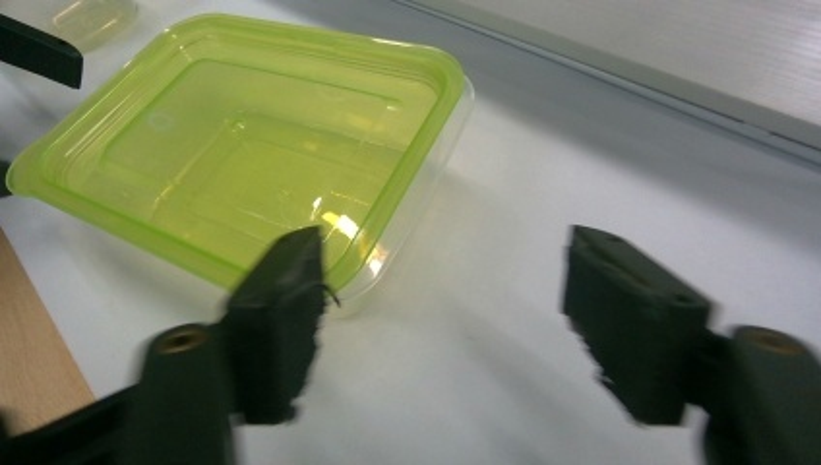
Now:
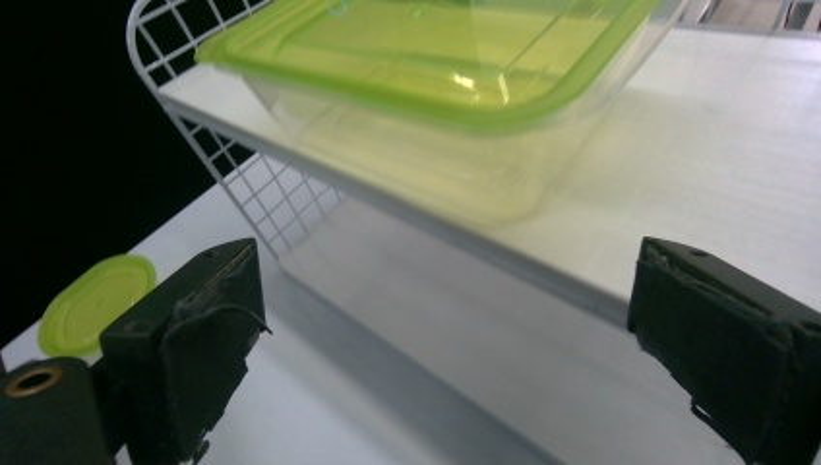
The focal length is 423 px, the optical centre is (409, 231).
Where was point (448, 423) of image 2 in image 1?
[499, 74]
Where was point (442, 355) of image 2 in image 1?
out of view
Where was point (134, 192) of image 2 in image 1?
out of view
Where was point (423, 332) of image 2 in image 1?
out of view
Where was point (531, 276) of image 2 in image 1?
out of view
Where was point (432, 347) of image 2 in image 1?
out of view
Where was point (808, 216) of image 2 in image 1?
out of view
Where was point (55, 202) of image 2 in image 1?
out of view
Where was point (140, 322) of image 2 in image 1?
on the gripper
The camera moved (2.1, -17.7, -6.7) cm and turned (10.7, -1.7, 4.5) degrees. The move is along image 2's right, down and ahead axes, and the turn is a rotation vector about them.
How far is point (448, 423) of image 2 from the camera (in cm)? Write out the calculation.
In image 1: (499, 74)
Lens distortion: small
Corrected for the turn = (499, 74) rotated by (-10.7, 1.7, -4.5) degrees = (498, 152)
Shift in y = 152 - 423 = -271 px
Pixels from centre = 152 - 231 = -79 px
Depth = (focal length · move down - pixels from centre · move ahead) / shift = (423 · (-17.7) - (-79) · (-6.7)) / (-271) = (-7487.1 - 529.3) / (-271) = -8016.4 / (-271) = 29.6 cm
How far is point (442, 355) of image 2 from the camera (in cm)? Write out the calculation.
In image 1: out of view, so can't triangulate
Estimated depth ≈ 31.0 cm
